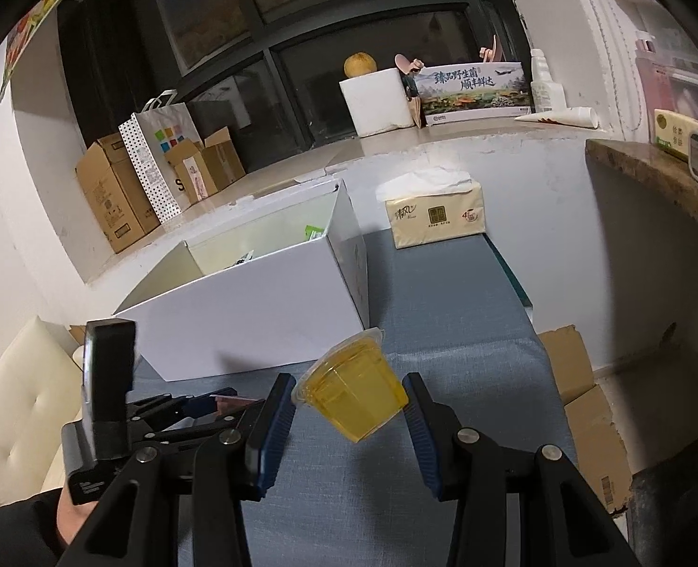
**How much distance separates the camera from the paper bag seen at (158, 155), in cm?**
Approx. 71.9 centimetres.

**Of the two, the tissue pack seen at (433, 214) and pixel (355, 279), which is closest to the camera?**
Pixel (355, 279).

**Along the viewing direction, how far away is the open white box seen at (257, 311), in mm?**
Approx. 244 millimetres.

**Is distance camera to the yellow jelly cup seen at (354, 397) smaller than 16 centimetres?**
Yes.

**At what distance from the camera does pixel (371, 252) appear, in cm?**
Approx. 42.8 centimetres.

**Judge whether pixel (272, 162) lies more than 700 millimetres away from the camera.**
Yes.

